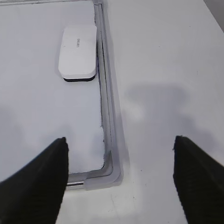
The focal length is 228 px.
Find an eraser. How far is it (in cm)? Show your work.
Pixel: (78, 52)
Edges: (60, 52), (96, 52)
Size in the image = 96 - 60 = 36 px
True size: about 6.2 cm
Depth = focal length * true size / size in the image = 228 * 6.2 / 36 = 39.3 cm
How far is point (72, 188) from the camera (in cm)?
28.9
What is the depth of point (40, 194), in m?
0.082
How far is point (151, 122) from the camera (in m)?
0.353
